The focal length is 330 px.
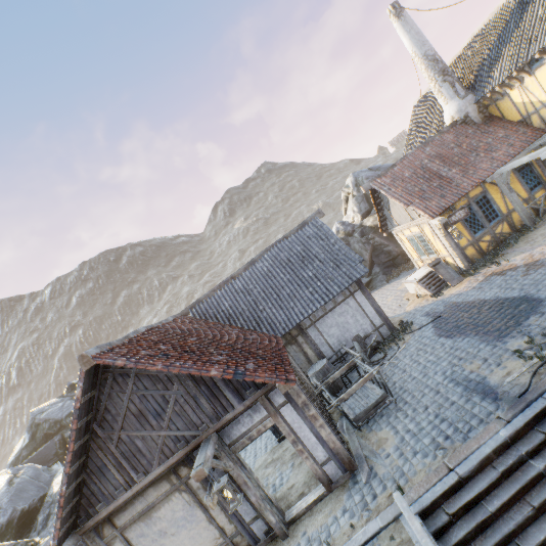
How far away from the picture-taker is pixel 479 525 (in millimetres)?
5291

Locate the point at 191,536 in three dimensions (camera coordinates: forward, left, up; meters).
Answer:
(7.63, 1.88, -6.15)

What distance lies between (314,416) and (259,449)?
575 centimetres

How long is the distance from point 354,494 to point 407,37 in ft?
63.6

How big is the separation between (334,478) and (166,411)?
14.2ft

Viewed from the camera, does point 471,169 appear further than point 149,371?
Yes

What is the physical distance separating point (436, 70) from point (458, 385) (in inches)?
604

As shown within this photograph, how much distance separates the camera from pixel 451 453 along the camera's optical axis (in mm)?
6392

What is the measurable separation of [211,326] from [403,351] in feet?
23.4

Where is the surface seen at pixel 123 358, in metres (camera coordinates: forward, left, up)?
(6.81, 3.03, -1.75)

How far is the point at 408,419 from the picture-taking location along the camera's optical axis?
8148 mm

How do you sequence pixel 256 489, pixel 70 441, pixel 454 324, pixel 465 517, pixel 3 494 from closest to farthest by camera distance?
pixel 465 517 < pixel 70 441 < pixel 256 489 < pixel 454 324 < pixel 3 494

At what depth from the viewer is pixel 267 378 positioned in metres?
6.84

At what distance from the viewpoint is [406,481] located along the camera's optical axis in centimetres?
655

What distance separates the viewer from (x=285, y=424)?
7704 millimetres

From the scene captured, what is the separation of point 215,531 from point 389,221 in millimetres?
15140

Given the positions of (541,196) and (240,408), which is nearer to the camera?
(240,408)

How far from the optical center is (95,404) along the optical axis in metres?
7.33

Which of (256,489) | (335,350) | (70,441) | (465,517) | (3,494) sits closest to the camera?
(465,517)

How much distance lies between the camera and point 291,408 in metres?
7.78

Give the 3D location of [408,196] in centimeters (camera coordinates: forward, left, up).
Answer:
(1434, -607, 338)

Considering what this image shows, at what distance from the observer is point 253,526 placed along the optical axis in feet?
25.2

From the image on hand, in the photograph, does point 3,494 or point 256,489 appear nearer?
point 256,489
